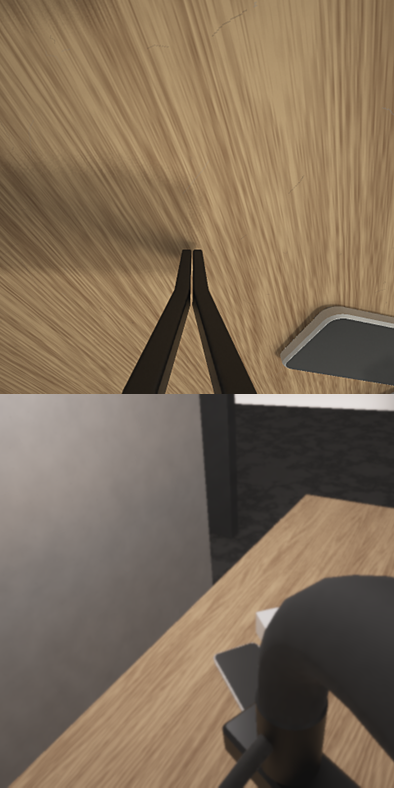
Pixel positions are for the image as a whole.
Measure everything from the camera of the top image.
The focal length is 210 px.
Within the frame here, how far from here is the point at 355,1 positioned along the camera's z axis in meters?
0.065

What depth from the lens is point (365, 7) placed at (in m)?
0.066

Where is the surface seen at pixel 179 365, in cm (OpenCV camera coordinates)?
(-1.5, 14.3, 18.2)

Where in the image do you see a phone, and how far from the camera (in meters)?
(375, 350), 0.151 meters

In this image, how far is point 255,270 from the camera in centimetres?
12.4

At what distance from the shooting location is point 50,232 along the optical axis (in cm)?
11.1

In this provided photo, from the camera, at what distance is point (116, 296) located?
0.448 feet

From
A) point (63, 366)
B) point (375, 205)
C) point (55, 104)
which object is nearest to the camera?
point (55, 104)

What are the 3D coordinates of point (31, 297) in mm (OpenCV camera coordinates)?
(-109, 66, 138)

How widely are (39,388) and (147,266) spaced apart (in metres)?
0.215

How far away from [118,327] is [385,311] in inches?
7.16

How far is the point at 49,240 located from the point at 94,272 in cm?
3.0

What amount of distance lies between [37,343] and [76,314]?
0.058 m

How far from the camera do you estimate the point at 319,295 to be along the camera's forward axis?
13.5 cm

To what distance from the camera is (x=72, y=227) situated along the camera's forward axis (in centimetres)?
10.9

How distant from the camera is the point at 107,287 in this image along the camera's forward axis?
0.432 feet

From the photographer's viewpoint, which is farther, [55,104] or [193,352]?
[193,352]

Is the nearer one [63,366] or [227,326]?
[227,326]
